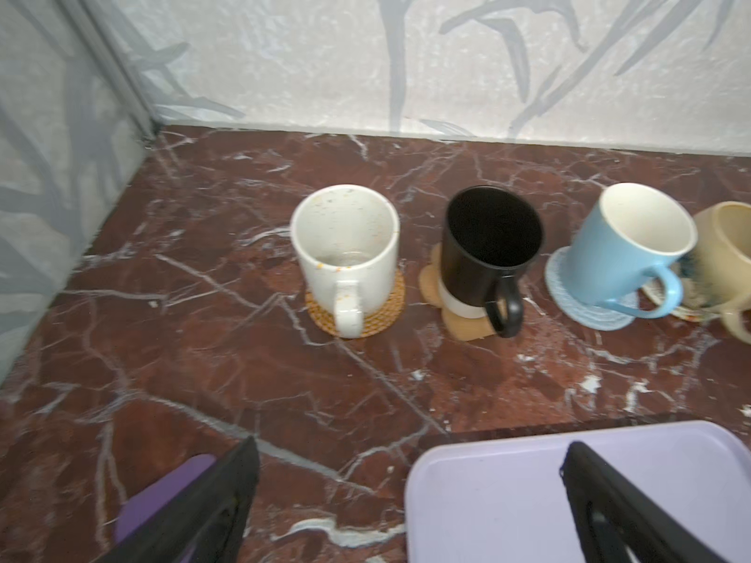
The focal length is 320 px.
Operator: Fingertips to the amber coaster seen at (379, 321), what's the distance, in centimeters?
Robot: Approximately 23.9 centimetres.
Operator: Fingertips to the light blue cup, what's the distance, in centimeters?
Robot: Approximately 35.2 centimetres.
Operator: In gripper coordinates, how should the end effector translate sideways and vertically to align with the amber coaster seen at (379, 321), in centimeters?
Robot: 2.9 centimetres left, 9.6 centimetres down.
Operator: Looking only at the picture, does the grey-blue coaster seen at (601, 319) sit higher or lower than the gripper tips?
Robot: Higher.
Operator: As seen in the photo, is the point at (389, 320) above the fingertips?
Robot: Yes.
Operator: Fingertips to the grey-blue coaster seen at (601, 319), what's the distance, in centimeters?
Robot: Approximately 33.4 centimetres.
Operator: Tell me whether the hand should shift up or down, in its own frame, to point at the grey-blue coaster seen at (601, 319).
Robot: Down.
